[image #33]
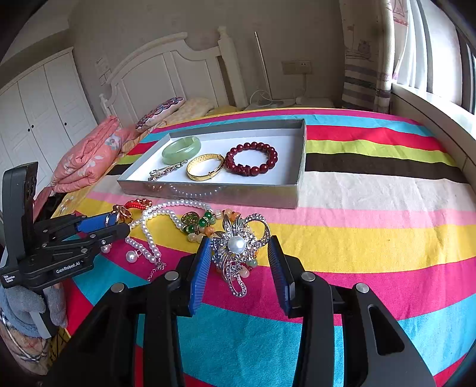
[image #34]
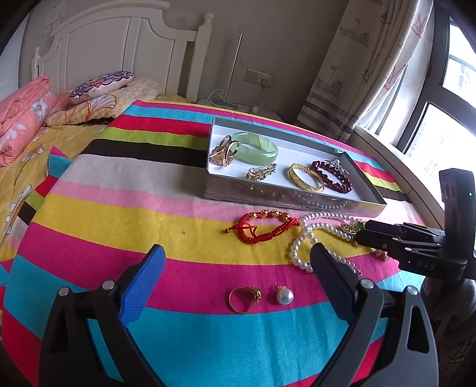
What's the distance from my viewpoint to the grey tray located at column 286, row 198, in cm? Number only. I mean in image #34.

20.0

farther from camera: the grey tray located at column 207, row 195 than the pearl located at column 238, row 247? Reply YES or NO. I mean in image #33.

YES.

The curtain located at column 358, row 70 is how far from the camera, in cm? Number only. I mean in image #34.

60.9

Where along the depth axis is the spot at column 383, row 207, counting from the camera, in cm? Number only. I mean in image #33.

14.9

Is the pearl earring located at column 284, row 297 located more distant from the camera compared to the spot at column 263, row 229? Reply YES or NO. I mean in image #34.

NO.

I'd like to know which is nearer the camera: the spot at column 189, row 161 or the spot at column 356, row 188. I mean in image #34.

spot at column 189, row 161

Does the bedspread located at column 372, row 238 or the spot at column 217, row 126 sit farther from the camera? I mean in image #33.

spot at column 217, row 126

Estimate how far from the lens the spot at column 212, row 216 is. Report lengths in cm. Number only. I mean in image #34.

18.0

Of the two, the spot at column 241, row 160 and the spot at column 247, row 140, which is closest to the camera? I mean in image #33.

spot at column 241, row 160

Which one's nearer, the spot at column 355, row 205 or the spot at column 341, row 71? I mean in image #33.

spot at column 355, row 205

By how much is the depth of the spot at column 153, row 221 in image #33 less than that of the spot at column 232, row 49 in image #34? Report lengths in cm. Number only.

62.4

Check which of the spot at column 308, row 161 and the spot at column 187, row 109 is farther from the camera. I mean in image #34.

spot at column 187, row 109

